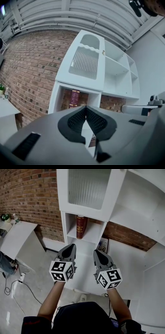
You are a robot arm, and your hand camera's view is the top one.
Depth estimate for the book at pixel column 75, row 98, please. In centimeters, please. 26.1 cm.
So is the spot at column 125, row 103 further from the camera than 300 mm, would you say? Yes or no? Yes.
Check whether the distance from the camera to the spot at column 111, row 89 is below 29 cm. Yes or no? No.
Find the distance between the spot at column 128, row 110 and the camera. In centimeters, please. 8.8 cm.
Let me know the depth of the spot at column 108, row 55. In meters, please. 0.669 m.
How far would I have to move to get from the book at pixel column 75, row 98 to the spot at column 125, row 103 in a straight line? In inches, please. 39.1 in.
